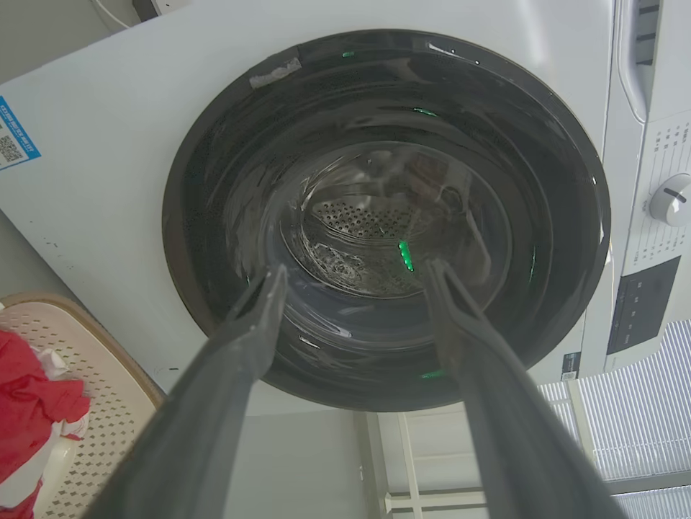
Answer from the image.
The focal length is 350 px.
(1) ok so the point at <418, 23> and the point at <132, 56>, which one is further away from the camera in this shot
(A) the point at <132, 56> (B) the point at <418, 23>
Solution: A
(2) ok so the point at <84, 371> and the point at <292, 143>, which one is further away from the camera in this shot
(A) the point at <84, 371> (B) the point at <292, 143>
Solution: A
(3) ok so the point at <532, 212> and the point at <263, 50>, which one is further away from the camera in this shot
(A) the point at <263, 50> (B) the point at <532, 212>
Solution: B
(4) How far would I have to move to get from the point at <434, 38> to the point at <263, 50> in a straight line?
(A) 10 cm (B) 15 cm
Solution: B
(5) Let me know the depth of the point at <434, 38>.
(A) 13 cm (B) 29 cm (C) 138 cm (D) 63 cm
Solution: B
